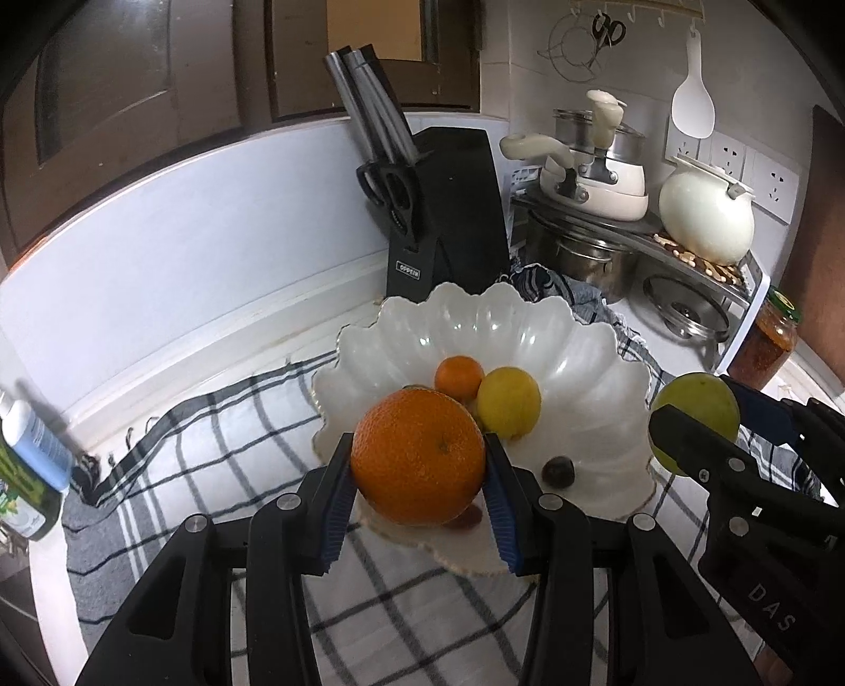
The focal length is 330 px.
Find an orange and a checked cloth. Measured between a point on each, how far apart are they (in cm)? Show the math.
Orange: pixel (418, 446), depth ≈ 9.3 cm
Checked cloth: pixel (388, 615), depth ≈ 17.2 cm
Difference across the image ≈ 15.3 cm
Depth difference = 17.2 − 9.3 = 7.9 cm
Total distance = √(difference across the image² + depth difference²) = √(15.3² + 7.9²) = 17.2 cm
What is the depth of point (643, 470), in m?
0.182
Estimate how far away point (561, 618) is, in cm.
4.1
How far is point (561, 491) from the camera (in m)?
0.228
